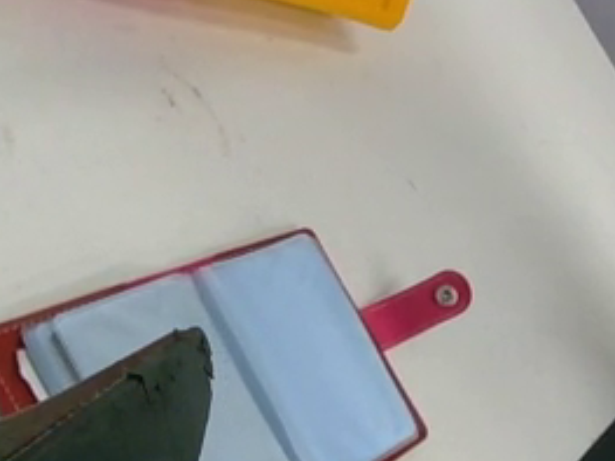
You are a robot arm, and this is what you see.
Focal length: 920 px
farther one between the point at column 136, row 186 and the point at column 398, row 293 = the point at column 398, row 293
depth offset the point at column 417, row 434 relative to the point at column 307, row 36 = -0.106 m
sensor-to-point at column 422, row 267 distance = 0.448 m
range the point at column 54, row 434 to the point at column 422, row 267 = 0.355 m
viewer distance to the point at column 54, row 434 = 0.103 m
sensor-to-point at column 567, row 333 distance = 0.509 m
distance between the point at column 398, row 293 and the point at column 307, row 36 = 0.149 m
